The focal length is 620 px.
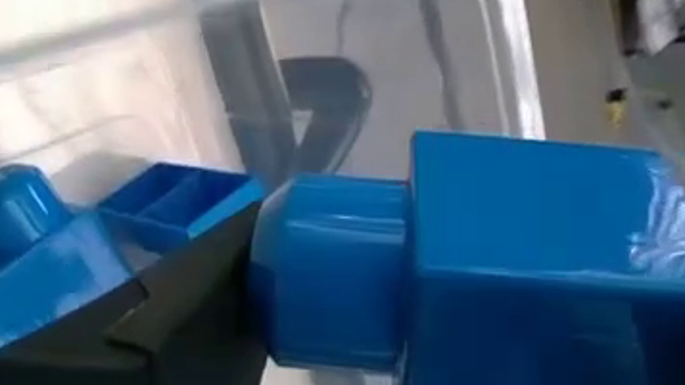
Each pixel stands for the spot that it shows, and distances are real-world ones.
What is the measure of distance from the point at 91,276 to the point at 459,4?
5.85 inches

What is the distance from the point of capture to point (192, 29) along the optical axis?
0.892ft

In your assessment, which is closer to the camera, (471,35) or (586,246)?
(586,246)

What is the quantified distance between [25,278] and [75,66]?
8.3 cm

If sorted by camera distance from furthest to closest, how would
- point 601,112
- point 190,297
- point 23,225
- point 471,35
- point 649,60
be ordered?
point 649,60
point 601,112
point 23,225
point 471,35
point 190,297

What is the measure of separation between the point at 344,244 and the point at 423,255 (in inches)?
0.45

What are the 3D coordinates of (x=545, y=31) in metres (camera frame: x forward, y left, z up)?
(2.207, -0.749, 0.592)

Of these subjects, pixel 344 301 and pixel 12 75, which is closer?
pixel 344 301

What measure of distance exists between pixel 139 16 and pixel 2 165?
0.078 m

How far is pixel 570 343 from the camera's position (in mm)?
73

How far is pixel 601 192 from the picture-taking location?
0.081 m

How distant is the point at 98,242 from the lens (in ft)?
0.714

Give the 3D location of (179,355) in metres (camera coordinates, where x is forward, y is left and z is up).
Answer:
(0.067, 0.017, -0.017)

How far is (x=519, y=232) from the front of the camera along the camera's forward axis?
0.076 metres

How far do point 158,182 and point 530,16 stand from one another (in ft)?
6.943

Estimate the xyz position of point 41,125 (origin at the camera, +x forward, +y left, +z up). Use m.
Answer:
(0.233, 0.109, 0.025)

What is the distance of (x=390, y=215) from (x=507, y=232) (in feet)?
0.050

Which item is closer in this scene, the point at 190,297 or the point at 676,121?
the point at 190,297

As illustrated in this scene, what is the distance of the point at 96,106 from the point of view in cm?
24.6

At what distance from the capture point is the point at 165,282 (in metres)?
0.077

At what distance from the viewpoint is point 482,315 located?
0.073 m

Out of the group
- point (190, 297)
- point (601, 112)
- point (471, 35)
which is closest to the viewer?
point (190, 297)

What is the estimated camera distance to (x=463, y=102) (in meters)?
0.179
